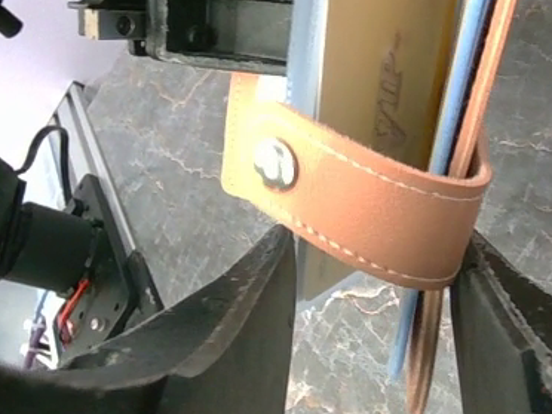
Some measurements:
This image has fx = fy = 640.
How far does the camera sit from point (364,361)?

30.1 cm

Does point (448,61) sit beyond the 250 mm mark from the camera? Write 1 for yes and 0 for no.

0

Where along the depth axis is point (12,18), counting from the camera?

30.2 cm

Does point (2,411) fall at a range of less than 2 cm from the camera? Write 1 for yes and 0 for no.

0

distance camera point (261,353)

10.1 cm

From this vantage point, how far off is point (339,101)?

11.5 cm

